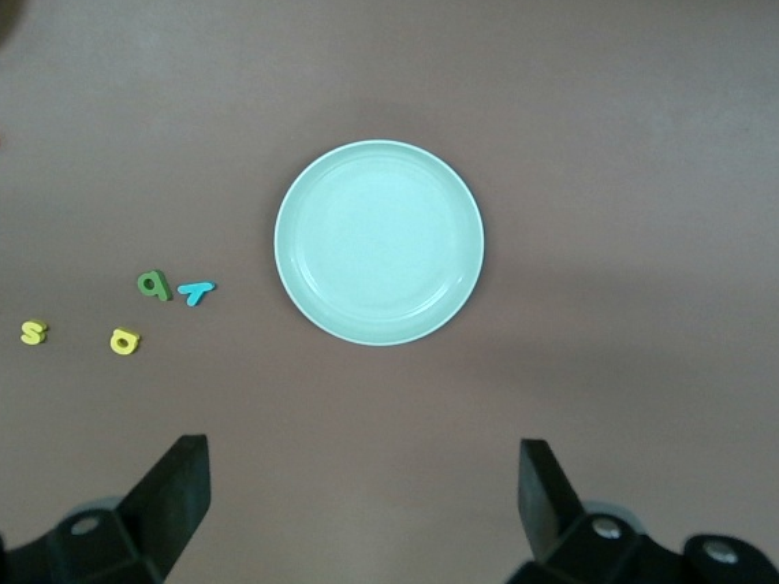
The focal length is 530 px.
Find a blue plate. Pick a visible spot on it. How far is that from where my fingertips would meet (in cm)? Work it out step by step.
Where the fingertips would meet: at (368, 450), depth ≈ 16.4 cm
Blue plate: at (380, 242), depth ≈ 52.0 cm
Forward = object depth − fingertip depth = 52.0 − 16.4 = 35.6 cm
Right of the fingertips ≈ -1.2 cm
Down from the fingertips ≈ -7.5 cm
Total distance = √(forward² + right² + down²) = √(35.6² + (-1.2)² + (-7.5)²) = 36.4 cm
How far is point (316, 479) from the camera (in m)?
0.581
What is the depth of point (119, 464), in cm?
57.7
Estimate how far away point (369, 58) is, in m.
0.488
